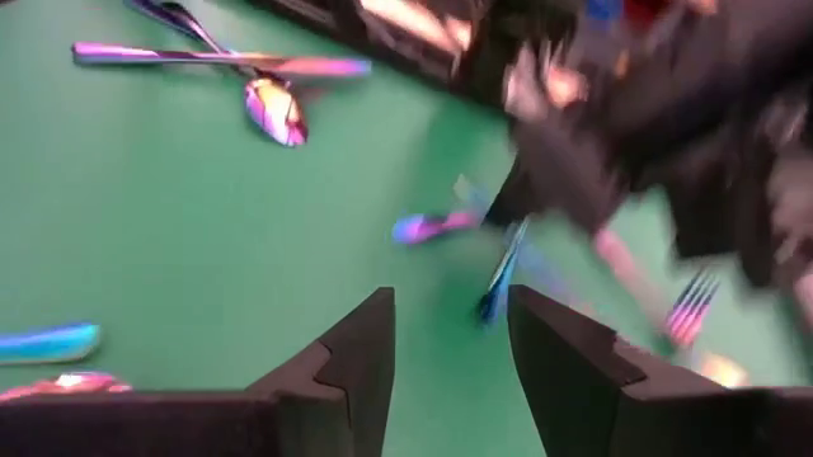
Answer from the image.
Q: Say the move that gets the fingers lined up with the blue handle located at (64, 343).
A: 16.3cm to the left, then 5.5cm down
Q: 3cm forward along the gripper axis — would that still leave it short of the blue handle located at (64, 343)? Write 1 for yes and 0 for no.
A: 1
